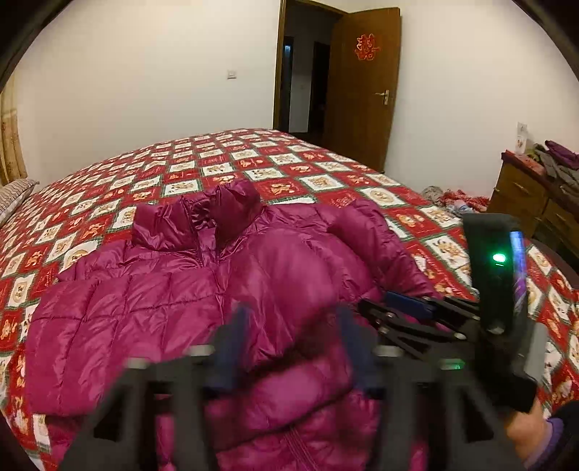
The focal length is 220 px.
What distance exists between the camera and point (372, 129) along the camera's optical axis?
6.288 feet

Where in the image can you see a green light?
(498, 258)

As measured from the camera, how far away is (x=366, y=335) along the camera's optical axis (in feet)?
0.304

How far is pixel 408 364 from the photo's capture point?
70mm

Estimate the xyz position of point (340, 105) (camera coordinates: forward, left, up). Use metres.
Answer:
(2.143, -0.558, 1.648)

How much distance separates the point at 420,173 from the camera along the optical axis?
66.40 inches

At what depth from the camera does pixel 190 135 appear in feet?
5.388

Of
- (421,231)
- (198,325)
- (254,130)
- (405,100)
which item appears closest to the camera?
(198,325)

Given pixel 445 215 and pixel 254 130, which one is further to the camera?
pixel 254 130

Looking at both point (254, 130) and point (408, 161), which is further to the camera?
point (408, 161)

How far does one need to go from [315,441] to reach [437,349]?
0.096 m

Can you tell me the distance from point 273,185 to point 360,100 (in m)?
2.148

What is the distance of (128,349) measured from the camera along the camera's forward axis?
136 millimetres

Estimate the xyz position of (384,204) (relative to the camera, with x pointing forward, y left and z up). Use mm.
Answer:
(406, -182, 89)

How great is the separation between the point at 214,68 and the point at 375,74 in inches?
59.05

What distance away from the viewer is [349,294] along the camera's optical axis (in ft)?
0.689

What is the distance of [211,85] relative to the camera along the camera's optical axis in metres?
1.471

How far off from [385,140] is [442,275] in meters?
2.066

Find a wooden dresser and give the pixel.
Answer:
(532, 203)
